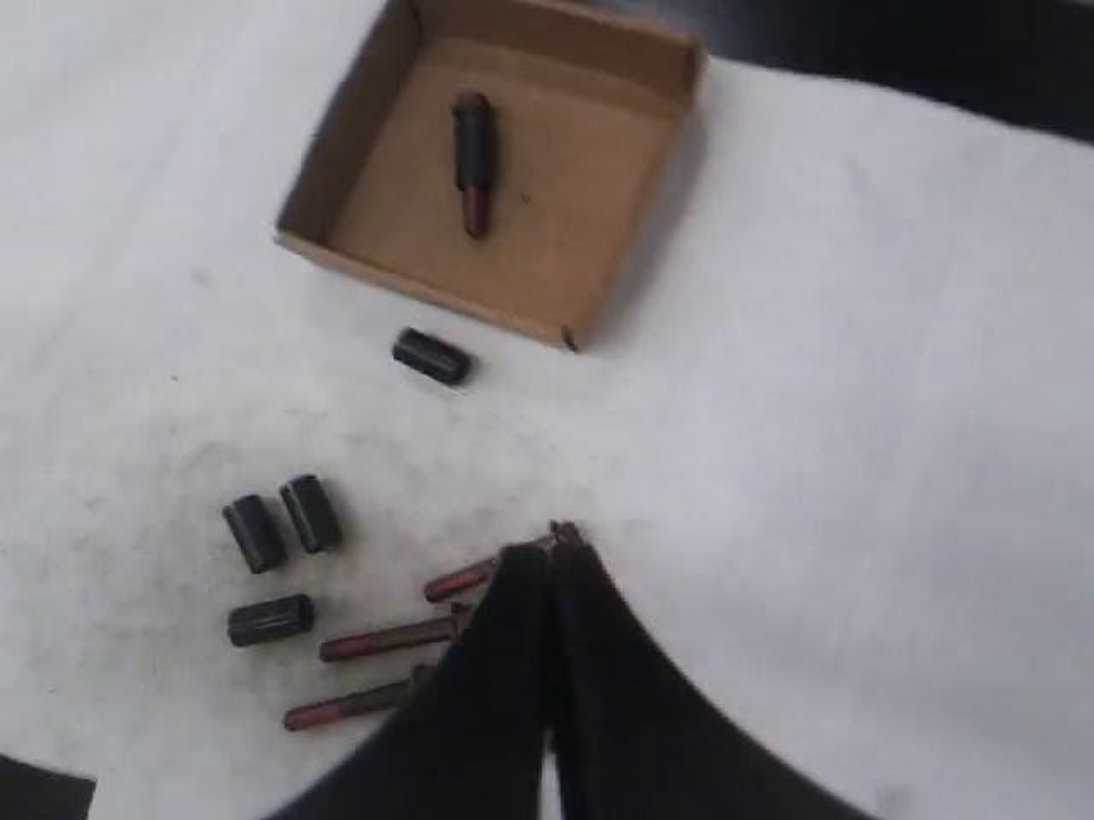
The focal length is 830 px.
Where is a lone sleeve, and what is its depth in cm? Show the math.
Pixel: (431, 357)
Opposite edges: (397, 340), (468, 375)
Size in the image = sqrt((468 - 397)^2 + (375 - 340)^2) = 79 px
Real size: about 3.8 cm
Distance = focal length * real size / size in the image = 830 * 3.8 / 79 = 39.9 cm
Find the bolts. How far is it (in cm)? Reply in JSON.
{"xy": [390, 643], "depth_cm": 38.2}
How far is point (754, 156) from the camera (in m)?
0.411
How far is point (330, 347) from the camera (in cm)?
42.7
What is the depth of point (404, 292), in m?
0.404
